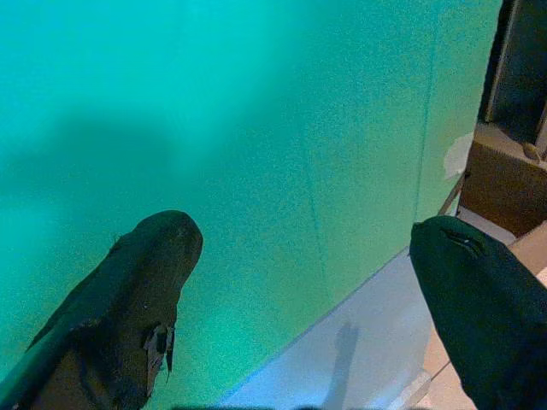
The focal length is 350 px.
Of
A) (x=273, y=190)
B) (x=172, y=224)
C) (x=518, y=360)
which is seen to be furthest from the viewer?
(x=273, y=190)

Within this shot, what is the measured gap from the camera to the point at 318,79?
0.179 meters

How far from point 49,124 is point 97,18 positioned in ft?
0.124

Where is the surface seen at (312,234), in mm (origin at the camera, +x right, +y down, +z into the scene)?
(25, 21, 240)

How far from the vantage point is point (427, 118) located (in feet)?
0.855

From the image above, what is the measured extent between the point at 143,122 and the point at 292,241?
126 millimetres

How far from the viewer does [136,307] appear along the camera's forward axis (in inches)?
2.56

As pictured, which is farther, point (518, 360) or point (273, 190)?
point (273, 190)

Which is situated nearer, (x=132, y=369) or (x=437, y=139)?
(x=132, y=369)

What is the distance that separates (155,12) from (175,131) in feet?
0.144

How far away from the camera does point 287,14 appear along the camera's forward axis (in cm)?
15.2

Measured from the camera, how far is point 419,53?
21.9 centimetres

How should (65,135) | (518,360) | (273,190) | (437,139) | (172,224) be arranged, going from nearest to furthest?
(518,360) < (172,224) < (65,135) < (273,190) < (437,139)

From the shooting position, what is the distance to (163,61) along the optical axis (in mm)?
129

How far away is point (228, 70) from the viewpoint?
0.147 metres

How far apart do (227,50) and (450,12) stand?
6.34 inches

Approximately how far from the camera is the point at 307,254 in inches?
9.74

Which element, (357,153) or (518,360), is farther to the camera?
(357,153)

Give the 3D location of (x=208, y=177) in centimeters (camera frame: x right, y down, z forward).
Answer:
(-3.2, -1.3, 16.5)

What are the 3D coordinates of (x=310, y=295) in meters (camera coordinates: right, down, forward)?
(0.027, 0.073, 0.278)

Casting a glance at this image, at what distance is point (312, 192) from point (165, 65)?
118 millimetres

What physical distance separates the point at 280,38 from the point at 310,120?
0.047 metres

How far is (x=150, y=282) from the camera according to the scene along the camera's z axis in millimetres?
70
